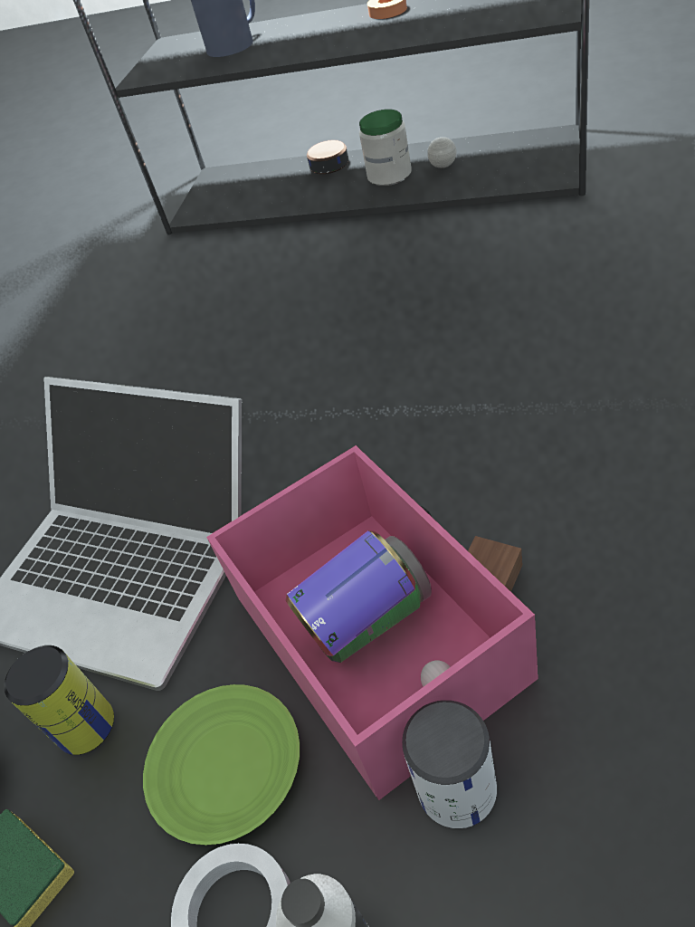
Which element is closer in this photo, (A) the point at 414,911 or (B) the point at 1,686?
(A) the point at 414,911

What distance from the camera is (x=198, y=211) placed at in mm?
1643

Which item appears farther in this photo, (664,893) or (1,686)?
(1,686)

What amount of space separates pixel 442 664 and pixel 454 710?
0.118 metres

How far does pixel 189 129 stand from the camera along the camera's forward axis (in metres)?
1.718

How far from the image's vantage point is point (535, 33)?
1240 millimetres

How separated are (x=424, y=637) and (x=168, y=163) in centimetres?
145.0

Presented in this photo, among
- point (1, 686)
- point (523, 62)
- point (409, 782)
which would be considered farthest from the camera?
point (523, 62)

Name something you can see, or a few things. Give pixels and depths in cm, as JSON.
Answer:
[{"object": "can", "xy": [59, 700], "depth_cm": 77.6}]

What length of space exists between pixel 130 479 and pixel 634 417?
662mm

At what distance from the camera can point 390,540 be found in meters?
0.858

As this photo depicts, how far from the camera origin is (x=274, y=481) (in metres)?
1.073

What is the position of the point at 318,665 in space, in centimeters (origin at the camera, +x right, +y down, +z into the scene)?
(-3.1, 22.1, 86.1)

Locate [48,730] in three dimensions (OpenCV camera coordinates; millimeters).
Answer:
(-304, 271, 801)

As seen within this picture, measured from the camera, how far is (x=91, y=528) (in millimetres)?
1062

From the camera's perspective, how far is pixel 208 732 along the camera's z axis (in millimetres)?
830

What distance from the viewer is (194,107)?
2093 millimetres

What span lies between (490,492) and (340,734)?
38.2cm
